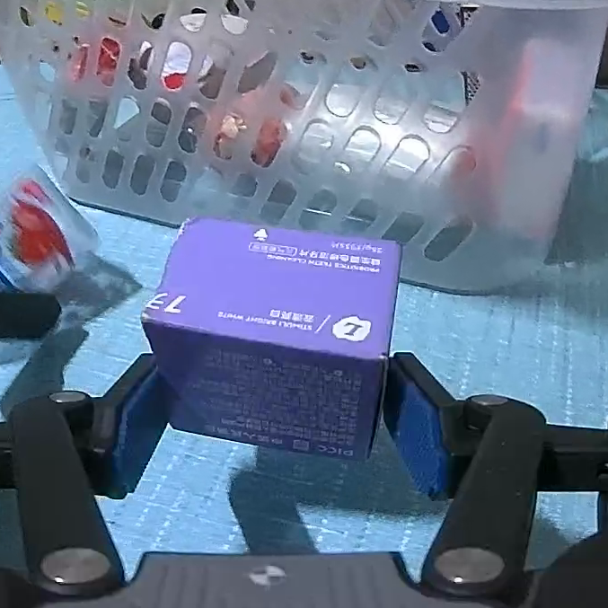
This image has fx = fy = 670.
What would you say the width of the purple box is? 4.6cm
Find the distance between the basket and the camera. 18.7cm
